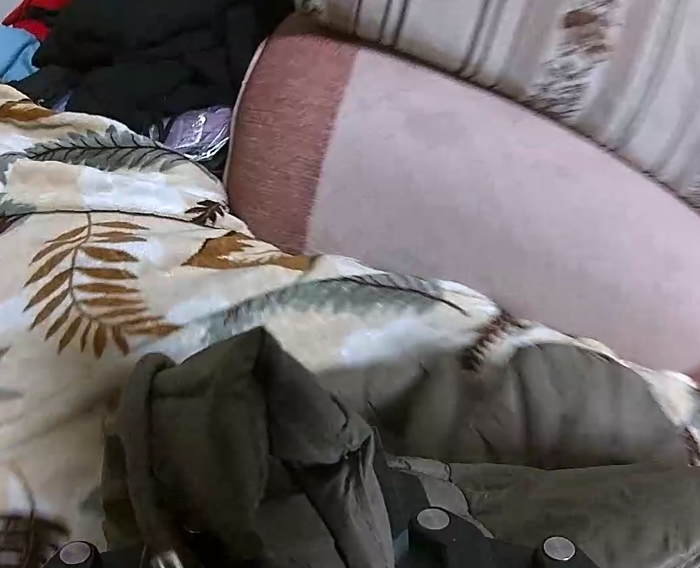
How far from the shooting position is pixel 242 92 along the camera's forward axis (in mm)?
400

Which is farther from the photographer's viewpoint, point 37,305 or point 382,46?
point 382,46

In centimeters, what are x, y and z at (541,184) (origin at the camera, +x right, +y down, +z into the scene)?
(19.4, -10.5, 38.2)

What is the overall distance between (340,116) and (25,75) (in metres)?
0.453

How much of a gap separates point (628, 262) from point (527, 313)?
0.143 meters

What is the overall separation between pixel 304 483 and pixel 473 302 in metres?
0.396

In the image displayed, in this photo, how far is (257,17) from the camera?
1.299 feet

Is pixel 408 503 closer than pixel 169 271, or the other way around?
pixel 408 503

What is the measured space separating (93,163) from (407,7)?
1.108 feet

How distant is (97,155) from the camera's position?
355mm

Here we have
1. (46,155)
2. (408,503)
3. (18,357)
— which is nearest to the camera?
(408,503)

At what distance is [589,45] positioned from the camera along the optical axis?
0.308 metres

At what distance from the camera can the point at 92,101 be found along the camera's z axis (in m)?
0.367

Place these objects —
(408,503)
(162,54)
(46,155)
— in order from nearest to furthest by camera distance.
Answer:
(408,503) → (46,155) → (162,54)

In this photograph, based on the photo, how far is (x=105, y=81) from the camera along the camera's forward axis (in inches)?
14.72

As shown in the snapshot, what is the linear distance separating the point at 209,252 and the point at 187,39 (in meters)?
0.265

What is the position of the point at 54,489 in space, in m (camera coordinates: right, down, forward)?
(-0.199, 0.134, 0.202)

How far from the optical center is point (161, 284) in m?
0.333

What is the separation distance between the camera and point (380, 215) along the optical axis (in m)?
0.398

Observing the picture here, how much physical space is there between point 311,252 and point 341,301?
0.086 metres

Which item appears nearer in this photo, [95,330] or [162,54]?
[95,330]

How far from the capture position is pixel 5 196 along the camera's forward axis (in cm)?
29.9

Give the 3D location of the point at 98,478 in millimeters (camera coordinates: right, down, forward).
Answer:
(-171, 129, 222)
